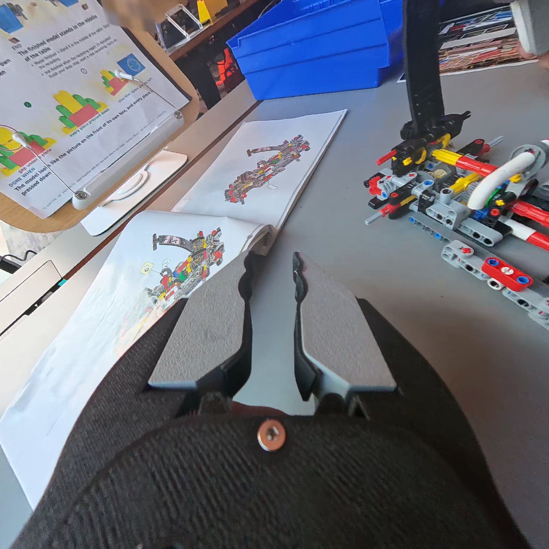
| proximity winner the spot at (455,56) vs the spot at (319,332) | spot at (319,332) |
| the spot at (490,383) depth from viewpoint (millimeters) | 125 |
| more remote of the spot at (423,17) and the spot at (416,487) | spot at (423,17) |
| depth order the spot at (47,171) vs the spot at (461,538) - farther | spot at (47,171) |
